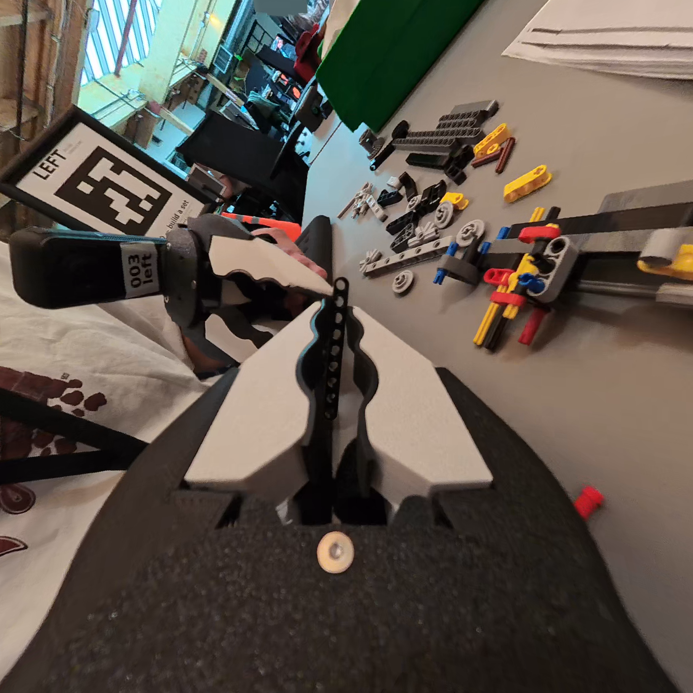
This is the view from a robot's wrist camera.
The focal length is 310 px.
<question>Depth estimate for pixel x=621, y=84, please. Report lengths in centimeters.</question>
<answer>About 15.6cm</answer>
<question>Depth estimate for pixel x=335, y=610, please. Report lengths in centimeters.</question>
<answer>About 4.4cm</answer>
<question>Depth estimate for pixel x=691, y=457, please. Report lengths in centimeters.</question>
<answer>About 9.0cm</answer>
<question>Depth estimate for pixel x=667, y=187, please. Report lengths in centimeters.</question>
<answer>About 10.3cm</answer>
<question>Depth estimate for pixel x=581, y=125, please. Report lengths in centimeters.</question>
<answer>About 16.5cm</answer>
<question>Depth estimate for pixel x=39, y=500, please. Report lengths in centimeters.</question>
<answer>About 21.4cm</answer>
